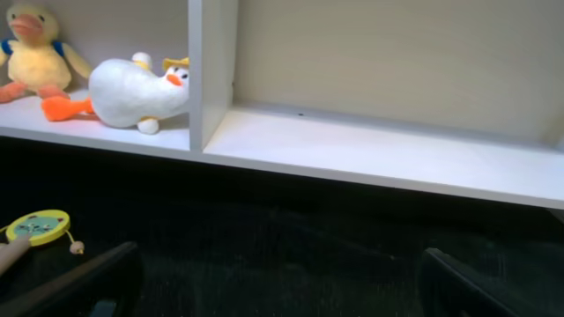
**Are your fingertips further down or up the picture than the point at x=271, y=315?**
up

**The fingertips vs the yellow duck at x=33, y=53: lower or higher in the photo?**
lower

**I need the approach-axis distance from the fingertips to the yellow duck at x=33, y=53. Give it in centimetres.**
approximately 31.1cm

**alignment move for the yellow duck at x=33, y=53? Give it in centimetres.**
32.0cm left, 2.4cm up

